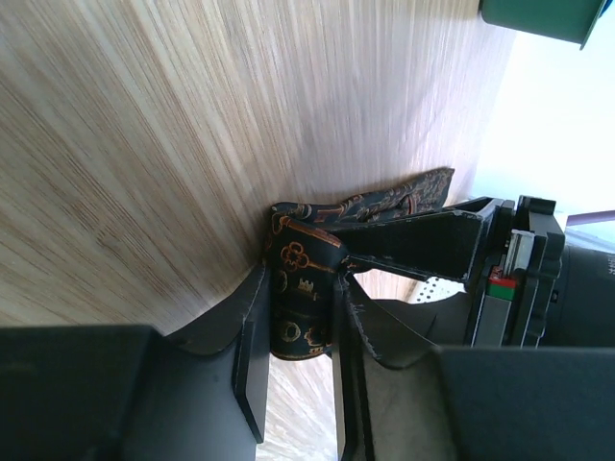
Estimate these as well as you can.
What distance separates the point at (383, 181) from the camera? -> 10.5 inches.
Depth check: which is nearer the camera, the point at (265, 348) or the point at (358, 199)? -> The point at (265, 348).
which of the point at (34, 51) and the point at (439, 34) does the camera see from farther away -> The point at (439, 34).
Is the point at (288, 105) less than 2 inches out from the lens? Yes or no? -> No.
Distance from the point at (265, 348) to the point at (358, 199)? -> 5.2 inches.
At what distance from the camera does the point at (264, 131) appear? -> 5.1 inches.
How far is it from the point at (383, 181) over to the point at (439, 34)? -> 4.1 inches.
